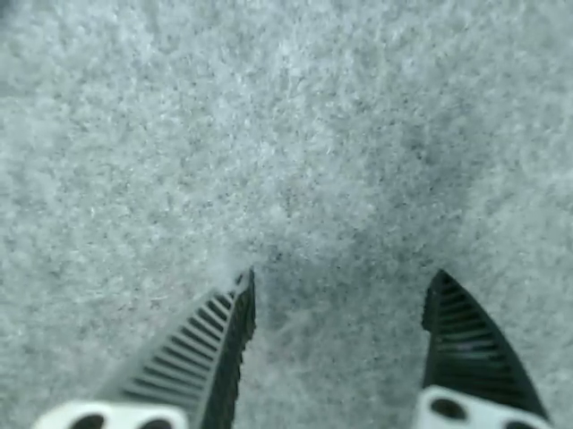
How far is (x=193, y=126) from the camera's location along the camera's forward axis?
5.20 inches

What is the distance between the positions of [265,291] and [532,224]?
0.106 metres

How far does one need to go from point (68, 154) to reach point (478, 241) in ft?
0.493

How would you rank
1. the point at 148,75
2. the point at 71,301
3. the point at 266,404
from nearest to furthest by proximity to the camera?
1. the point at 148,75
2. the point at 71,301
3. the point at 266,404

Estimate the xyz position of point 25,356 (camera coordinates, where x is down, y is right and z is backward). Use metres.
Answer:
(0.052, -0.097, -0.152)

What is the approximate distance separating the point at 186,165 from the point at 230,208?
0.069ft

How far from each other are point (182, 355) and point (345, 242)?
79 mm

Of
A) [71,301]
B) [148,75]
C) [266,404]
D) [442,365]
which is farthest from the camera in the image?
[266,404]

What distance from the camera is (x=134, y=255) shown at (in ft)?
0.470

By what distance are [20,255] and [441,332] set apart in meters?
0.136

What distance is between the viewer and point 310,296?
15.7 cm

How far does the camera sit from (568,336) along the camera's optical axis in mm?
178

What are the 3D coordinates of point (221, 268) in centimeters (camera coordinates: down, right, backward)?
(1.9, -2.3, -14.9)

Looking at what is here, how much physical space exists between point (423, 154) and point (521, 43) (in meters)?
0.047

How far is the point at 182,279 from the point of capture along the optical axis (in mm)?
149

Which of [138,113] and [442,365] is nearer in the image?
[442,365]

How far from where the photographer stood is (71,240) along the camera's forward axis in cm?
13.9

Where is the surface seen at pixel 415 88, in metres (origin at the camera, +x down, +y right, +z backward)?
(-0.043, 0.044, -0.136)

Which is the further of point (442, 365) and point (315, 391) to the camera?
point (315, 391)

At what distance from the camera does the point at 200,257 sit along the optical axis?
0.482 ft

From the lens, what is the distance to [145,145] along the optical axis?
13.2 cm

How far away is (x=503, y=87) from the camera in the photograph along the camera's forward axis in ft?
0.454

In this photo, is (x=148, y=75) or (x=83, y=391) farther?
(x=83, y=391)
